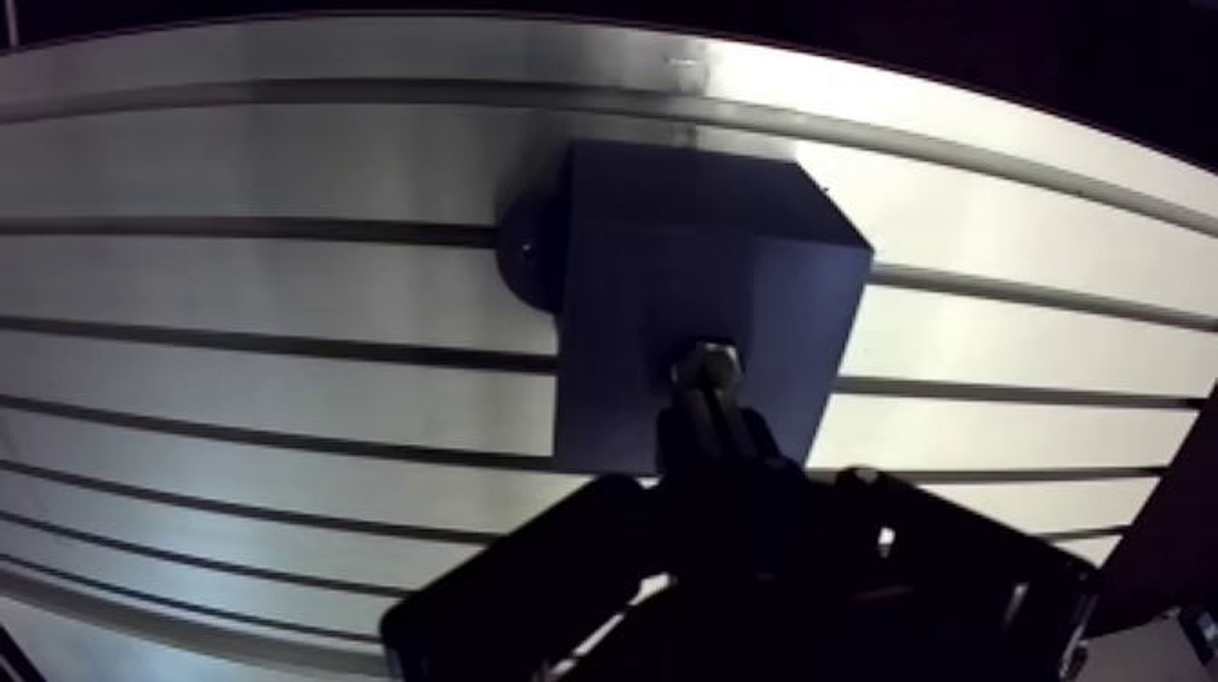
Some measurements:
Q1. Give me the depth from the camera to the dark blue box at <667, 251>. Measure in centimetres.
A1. About 15.9 cm

